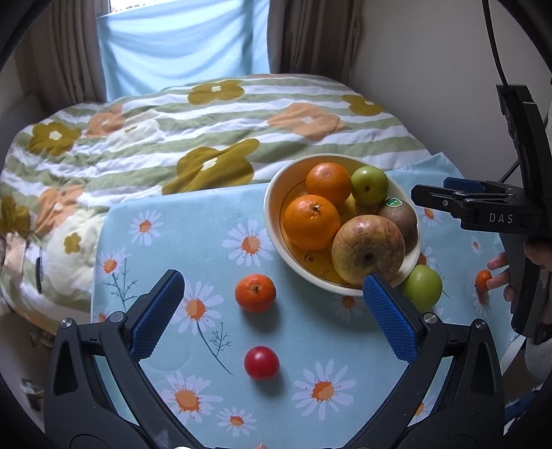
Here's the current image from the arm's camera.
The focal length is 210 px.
What's the distance between pixel column 276, row 51 and pixel column 189, row 152? Answer in a sentence. Taking depth into account, pixel column 276, row 51 and pixel column 189, row 152 are 980 millimeters apart.
More than 100 millimeters between the camera and pixel column 124, row 278? (yes/no) Yes.
What's the distance from my viewpoint to pixel column 276, row 51? Answer in a sentence. Along the camera's viewing axis, pixel column 276, row 51 is 1072 millimeters out.
